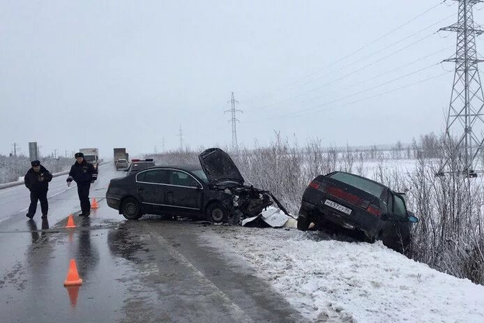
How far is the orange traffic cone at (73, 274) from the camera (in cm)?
687.5
